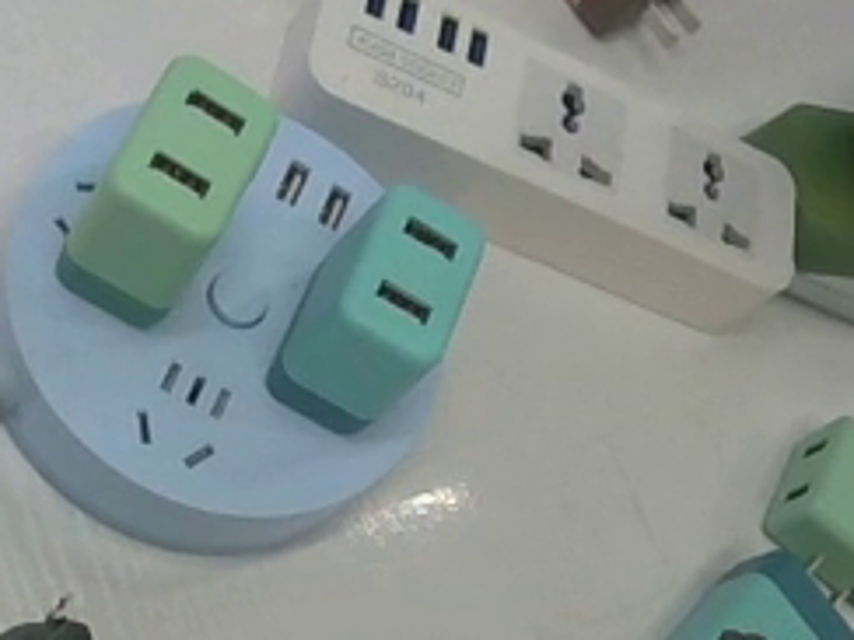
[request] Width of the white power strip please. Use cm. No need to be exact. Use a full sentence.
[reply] The real width of the white power strip is roughly 6 cm.
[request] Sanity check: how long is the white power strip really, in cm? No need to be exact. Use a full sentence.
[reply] Tip to tip, the white power strip measures about 16 cm.
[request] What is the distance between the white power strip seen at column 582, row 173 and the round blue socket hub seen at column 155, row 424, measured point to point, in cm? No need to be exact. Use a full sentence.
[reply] Measured in 3D, the distance from the white power strip seen at column 582, row 173 to the round blue socket hub seen at column 155, row 424 is 15 cm.
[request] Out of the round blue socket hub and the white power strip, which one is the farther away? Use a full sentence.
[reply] Of the round blue socket hub and the white power strip, the one sitting further away is the white power strip.
